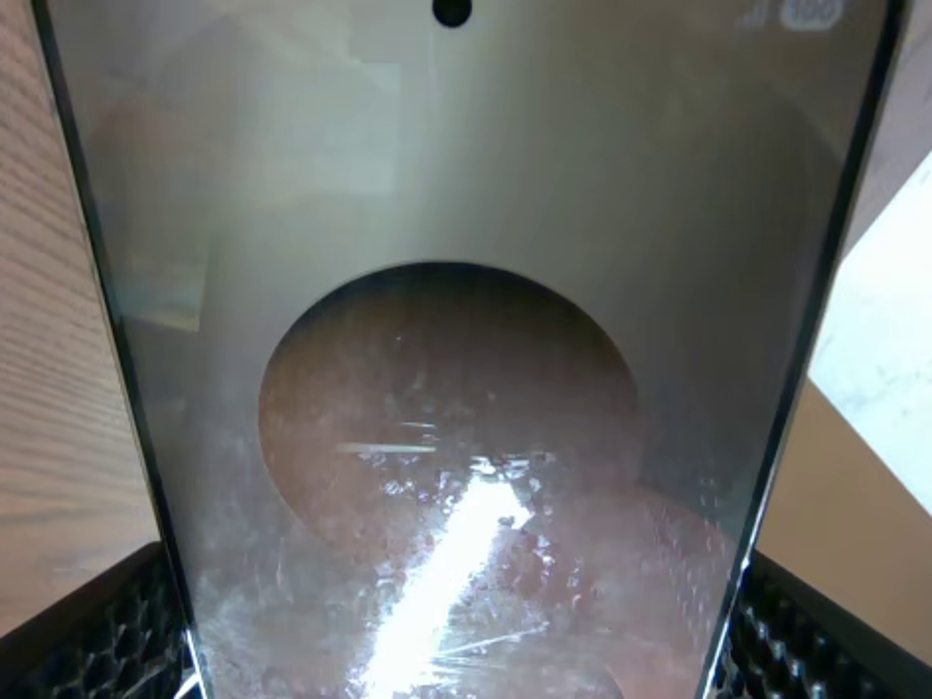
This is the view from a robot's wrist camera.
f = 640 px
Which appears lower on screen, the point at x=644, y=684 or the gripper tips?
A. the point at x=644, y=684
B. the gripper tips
A
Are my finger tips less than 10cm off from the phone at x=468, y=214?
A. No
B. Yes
B
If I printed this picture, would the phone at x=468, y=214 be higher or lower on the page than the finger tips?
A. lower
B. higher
B
